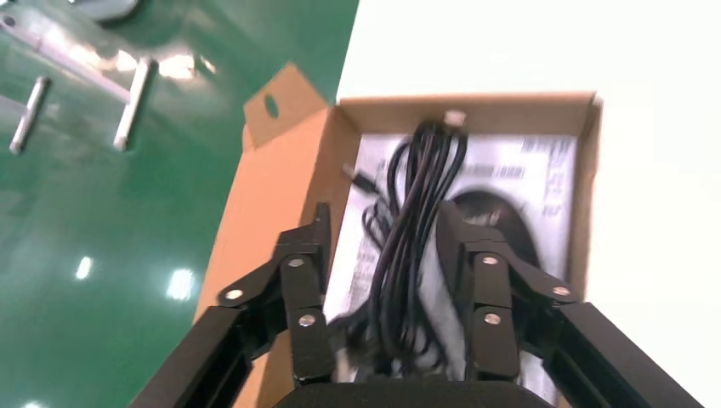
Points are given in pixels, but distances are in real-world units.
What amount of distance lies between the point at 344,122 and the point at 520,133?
13.6 centimetres

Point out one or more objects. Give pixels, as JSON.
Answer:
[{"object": "mouse", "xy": [501, 224]}]

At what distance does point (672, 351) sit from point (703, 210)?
89 mm

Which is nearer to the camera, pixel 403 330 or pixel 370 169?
pixel 403 330

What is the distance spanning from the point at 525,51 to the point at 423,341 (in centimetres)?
23.6

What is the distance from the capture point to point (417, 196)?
9.80 inches

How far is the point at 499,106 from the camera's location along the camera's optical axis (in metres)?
0.249

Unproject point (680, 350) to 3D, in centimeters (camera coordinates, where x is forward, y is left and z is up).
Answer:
(21.4, -18.6, -8.3)

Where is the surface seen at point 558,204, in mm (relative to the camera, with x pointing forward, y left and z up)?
(250, -134, 3)

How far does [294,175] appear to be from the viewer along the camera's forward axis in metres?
0.292

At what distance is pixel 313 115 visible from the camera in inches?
11.88

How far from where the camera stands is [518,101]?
0.783 feet

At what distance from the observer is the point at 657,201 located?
0.237 m

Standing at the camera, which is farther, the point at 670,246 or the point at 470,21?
the point at 470,21

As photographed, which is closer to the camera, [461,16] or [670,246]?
[670,246]

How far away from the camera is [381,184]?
1.009 feet

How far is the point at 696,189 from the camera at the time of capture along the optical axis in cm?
23.3

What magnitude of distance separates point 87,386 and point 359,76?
1.415ft
